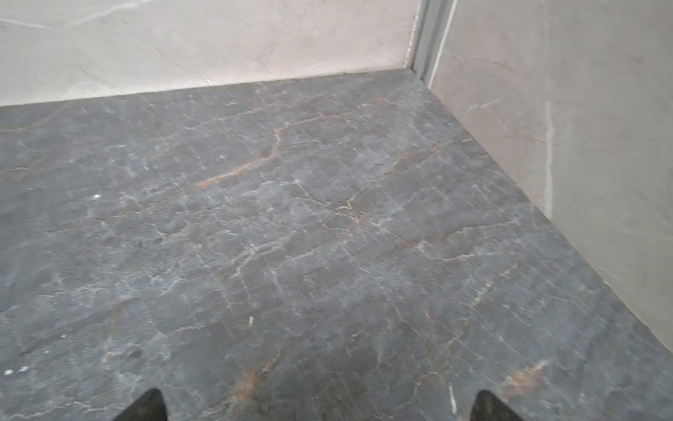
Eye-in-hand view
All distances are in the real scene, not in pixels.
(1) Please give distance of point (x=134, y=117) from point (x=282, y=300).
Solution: Looks like 26.8 cm.
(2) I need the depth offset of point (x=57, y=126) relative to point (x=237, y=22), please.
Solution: Approximately -7.1 cm.
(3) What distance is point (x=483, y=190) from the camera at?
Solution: Its depth is about 29.8 cm.
